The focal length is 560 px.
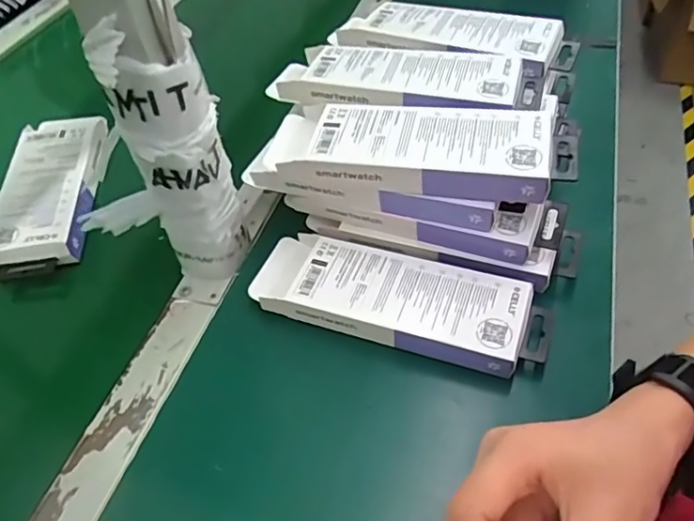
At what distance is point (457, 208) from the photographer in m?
0.40

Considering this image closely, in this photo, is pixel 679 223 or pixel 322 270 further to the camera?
pixel 679 223

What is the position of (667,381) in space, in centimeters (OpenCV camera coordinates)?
(16.6, 6.2, 27.6)

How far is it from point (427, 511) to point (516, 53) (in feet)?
1.20

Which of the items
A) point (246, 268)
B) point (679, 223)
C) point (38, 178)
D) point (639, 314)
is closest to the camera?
point (246, 268)

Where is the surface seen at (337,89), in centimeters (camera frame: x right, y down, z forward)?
(-0.6, -13.7, 46.1)

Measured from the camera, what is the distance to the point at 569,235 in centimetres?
44.6

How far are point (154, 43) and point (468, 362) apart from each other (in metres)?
0.28

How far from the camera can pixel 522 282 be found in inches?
16.18

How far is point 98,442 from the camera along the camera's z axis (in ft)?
1.25

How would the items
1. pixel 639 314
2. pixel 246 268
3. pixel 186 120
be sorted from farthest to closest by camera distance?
pixel 639 314
pixel 246 268
pixel 186 120

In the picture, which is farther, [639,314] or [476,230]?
[639,314]

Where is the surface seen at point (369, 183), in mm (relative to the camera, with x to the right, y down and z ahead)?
(17, -56, 410)

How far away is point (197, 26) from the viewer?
2296 millimetres

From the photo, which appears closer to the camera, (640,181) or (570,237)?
(570,237)

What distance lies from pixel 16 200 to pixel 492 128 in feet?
1.38

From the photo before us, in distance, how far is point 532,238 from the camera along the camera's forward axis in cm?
39.9

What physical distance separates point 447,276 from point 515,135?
112 millimetres

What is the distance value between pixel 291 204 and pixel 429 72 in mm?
156

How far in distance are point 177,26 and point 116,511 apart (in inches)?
11.44

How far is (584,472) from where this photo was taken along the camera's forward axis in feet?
0.77

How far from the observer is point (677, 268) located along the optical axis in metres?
1.34

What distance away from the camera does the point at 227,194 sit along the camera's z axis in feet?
1.43
